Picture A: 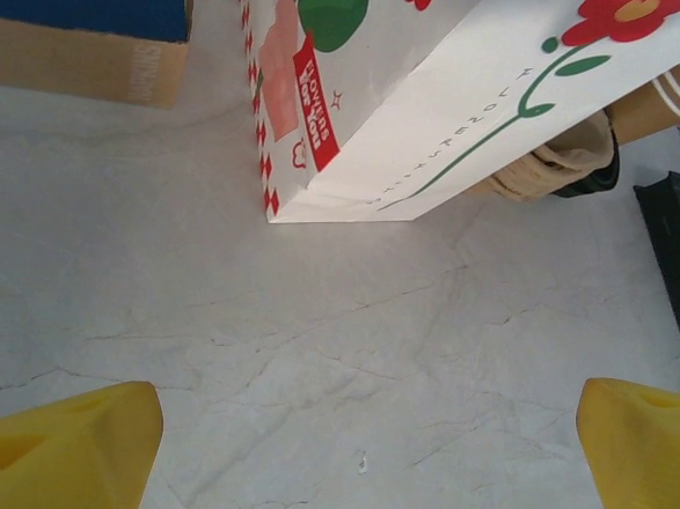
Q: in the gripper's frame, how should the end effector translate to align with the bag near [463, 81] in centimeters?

In the wrist camera view, aligning the jaws with the bag near [463, 81] takes a move of 3.6 centimeters to the right and 4.9 centimeters up.

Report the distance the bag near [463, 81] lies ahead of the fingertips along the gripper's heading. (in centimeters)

Projected onto the approach axis, the distance from the fingertips to the bag near [463, 81] comes to 10.5 centimeters.

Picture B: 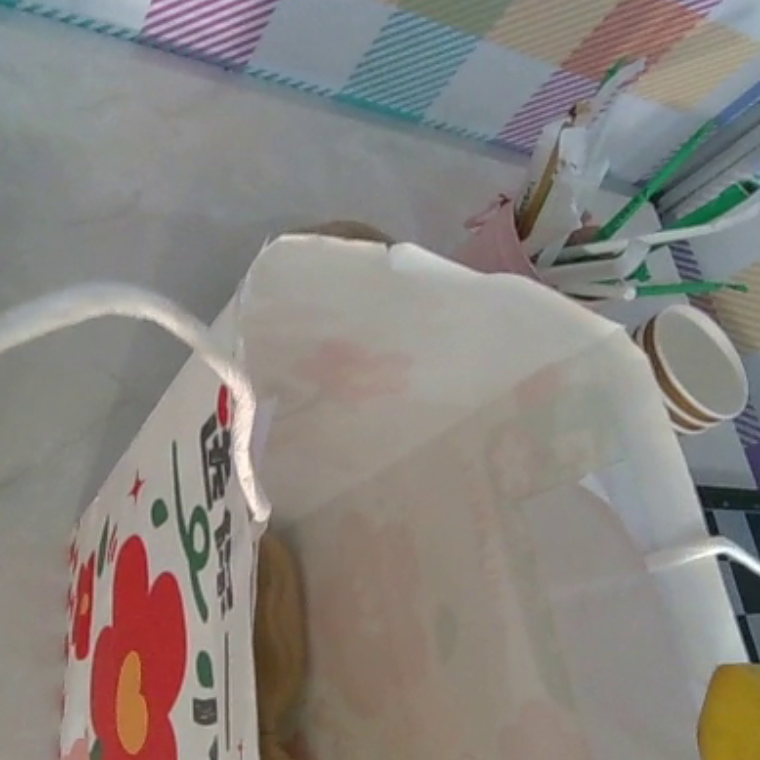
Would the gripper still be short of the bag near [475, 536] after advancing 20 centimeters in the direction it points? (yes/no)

no

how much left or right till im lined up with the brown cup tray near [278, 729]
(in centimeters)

Lining my fingers up with the brown cup tray near [278, 729] takes a sideways move of 1.4 centimeters to the left.

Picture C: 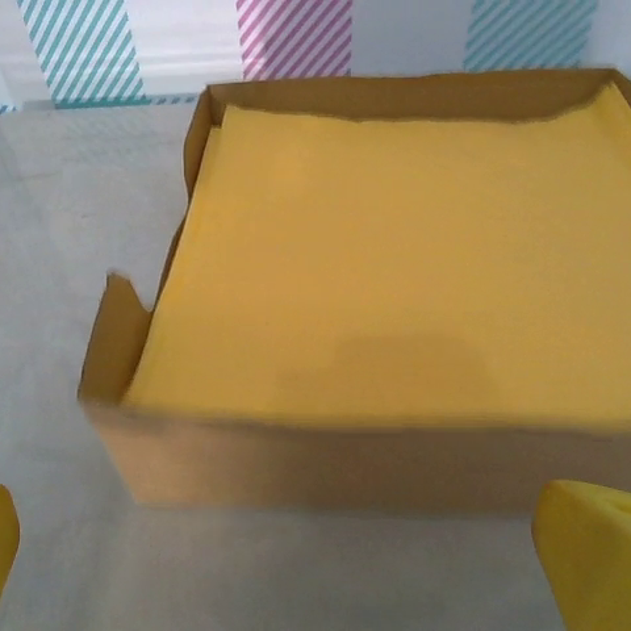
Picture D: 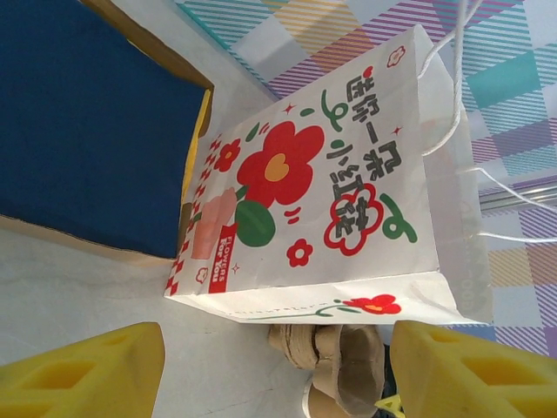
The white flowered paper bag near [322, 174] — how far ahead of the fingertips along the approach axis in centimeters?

The forward offset of the white flowered paper bag near [322, 174] from the gripper's fingertips along the gripper's pointing direction is 17.6 centimeters.

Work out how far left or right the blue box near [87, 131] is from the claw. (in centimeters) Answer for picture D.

The lateral shift required before the jaws line up with the blue box near [87, 131] is 15.7 centimeters to the left.

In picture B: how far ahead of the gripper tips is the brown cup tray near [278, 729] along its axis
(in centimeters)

Looking down the gripper's axis, the fingertips are behind the brown cup tray near [278, 729] by 20.1 centimeters.

